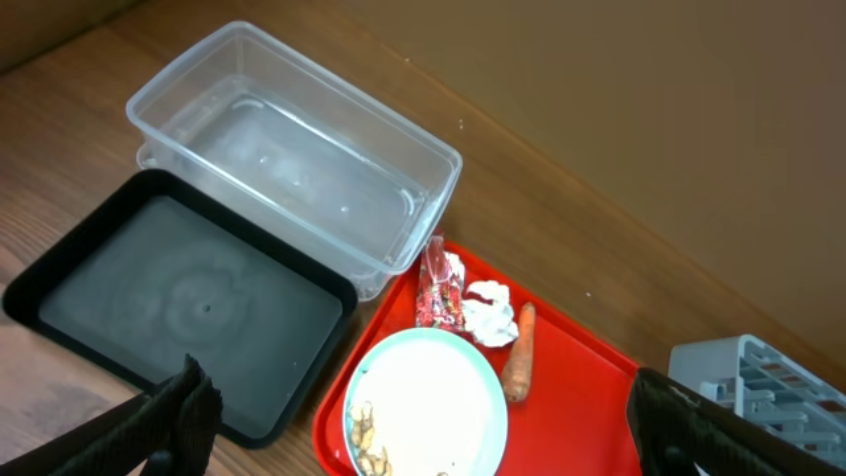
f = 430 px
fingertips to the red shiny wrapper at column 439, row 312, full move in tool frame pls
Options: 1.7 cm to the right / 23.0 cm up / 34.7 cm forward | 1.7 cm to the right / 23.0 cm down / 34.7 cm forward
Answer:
1.7 cm to the right / 23.0 cm down / 34.7 cm forward
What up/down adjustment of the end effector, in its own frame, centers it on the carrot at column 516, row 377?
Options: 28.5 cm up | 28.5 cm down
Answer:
28.5 cm down
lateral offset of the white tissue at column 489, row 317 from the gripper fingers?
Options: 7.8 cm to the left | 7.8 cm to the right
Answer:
7.8 cm to the right
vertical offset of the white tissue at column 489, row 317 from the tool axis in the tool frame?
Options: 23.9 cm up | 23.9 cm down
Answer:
23.9 cm down
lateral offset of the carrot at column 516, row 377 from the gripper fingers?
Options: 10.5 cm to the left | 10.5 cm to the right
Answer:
10.5 cm to the right
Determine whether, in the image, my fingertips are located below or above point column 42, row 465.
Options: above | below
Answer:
above
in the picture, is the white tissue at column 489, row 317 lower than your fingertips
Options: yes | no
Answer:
no
